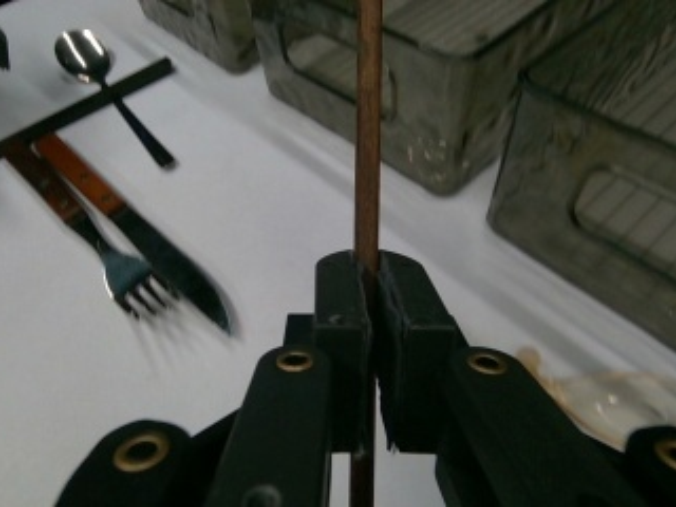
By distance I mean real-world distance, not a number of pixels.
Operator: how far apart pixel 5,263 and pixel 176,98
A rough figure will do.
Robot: 15 centimeters
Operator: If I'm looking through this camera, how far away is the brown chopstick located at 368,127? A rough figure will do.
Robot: 9 centimeters
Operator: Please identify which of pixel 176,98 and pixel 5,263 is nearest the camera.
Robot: pixel 5,263
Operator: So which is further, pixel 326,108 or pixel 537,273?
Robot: pixel 326,108
